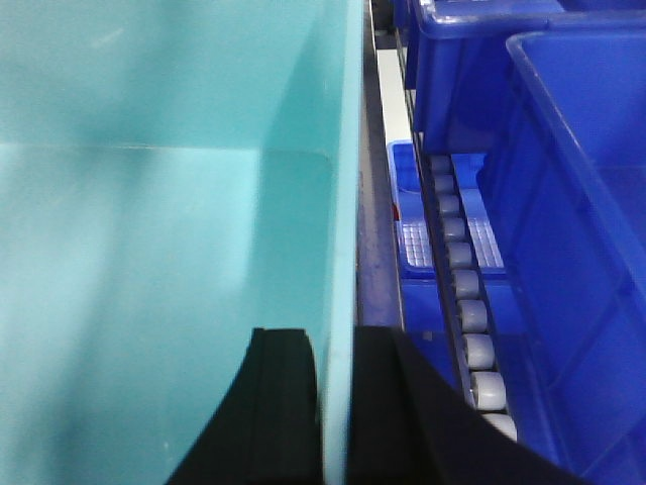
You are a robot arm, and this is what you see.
Prompt: which is deeper the spot at <258, 274> or the spot at <224, 470>
Response: the spot at <258, 274>

Prompt: Which has the larger depth value, the spot at <98, 452> or the spot at <619, 111>?
Response: the spot at <619, 111>

Prompt: please estimate depth for the spot at <265, 251>
Response: about 0.206 m

Prompt: Work out how far the spot at <574, 390> is from the camera's viewpoint.
Response: about 0.361 m

Prompt: Calculate the distance from the spot at <258, 274> to the spot at <231, 53>.
Response: about 0.087 m

Prompt: What's the depth of the spot at <231, 53> in this frame?
Response: about 0.191 m

Prompt: Say how far the spot at <98, 452> is from the spot at <265, 251>.
Response: about 0.102 m

